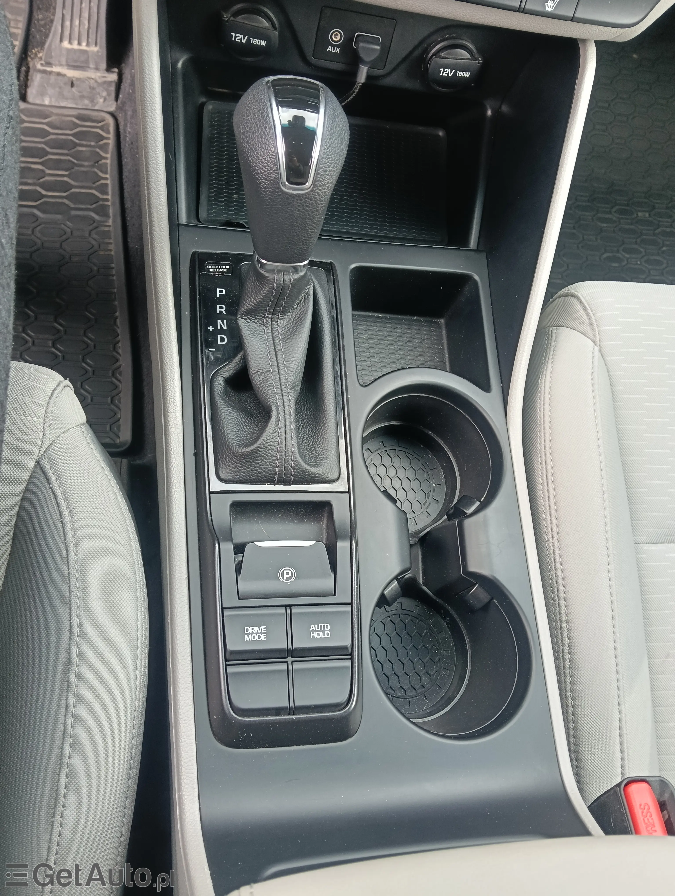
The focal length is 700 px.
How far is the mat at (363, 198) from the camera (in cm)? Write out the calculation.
Endpoints: (201, 161), (445, 187)
Real size ≈ 16.9 cm
Apparent size = sqrt((445 - 201)^2 + (187 - 161)^2) = 245 px
Distance = focal length * real size / apparent size = 700 * 16.9 / 245 = 48.3 cm
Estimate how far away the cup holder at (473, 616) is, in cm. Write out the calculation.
Endpoints: (413, 388), (463, 737)
Real size ≈ 21.0 cm
Apparent size = sqrt((463 - 413)^2 + (737 - 388)^2) = 353 px
Distance = focal length * real size / apparent size = 700 * 21.0 / 353 = 41.6 cm
